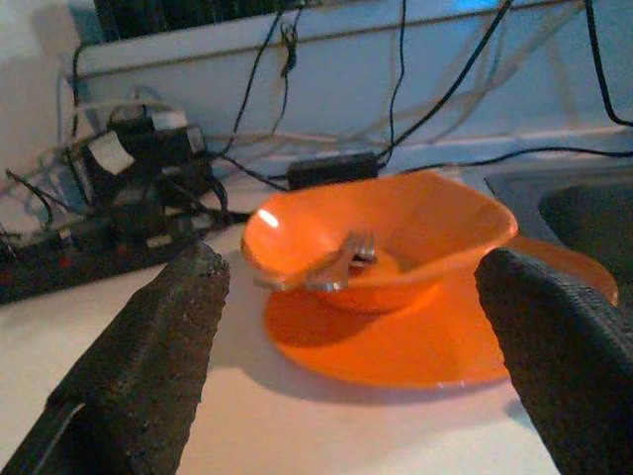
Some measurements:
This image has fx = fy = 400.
**Question:** Estimate, in the real 3D scene, the distance from the point at (485, 179) to the point at (494, 315). Answer in cm. Number only.
**Answer:** 46.6

**Question:** Please tell me the depth of the point at (167, 313) as seen from the camera. Answer in cm. Number only.
**Answer:** 7.0

**Question:** Let me know the depth of the point at (547, 364). Answer in cm. Number only.
**Answer:** 7.4

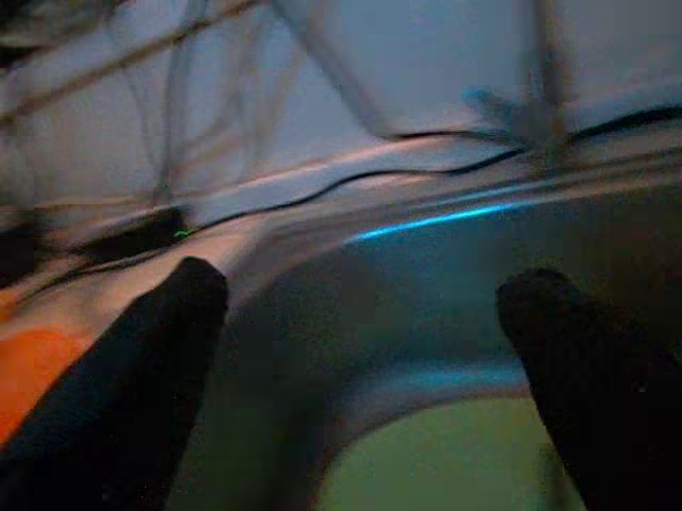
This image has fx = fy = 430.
**Question:** Estimate, in the real 3D scene, the distance from the point at (622, 218) to the point at (172, 141). Answer in cm. Number only.
**Answer:** 43.1

**Question:** Please tell me the depth of the point at (364, 284) as seen from the camera. Answer in cm. Number only.
**Answer:** 35.9

**Question:** Let me know the depth of the point at (478, 72). Answer in cm. Number only.
**Answer:** 34.9

